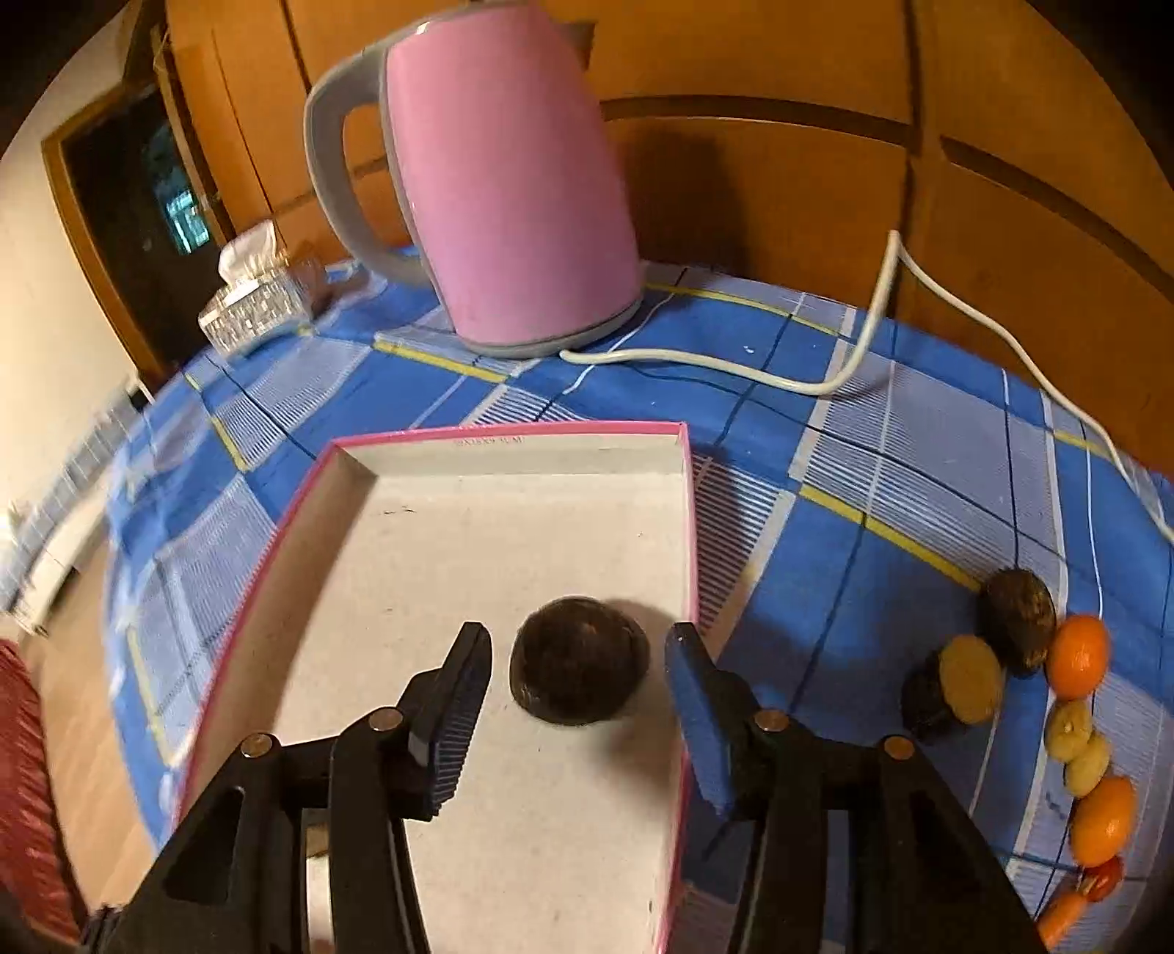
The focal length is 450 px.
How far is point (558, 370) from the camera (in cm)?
26.7
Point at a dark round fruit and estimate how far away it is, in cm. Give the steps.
Pixel: (580, 672)
Edges: (516, 636), (637, 690)
Size in pixels = √((637 − 516)² + (690 − 636)²) = 133 px
Actual size ≈ 4.2 cm
Depth = focal length × actual size / size in pixels = 450 × 4.2 / 133 = 14.2 cm
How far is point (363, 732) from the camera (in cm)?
7.0
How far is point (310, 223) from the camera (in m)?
0.630
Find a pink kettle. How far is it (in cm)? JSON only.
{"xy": [507, 191], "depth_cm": 20.1}
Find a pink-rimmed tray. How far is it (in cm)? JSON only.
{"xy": [514, 439], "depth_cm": 20.1}
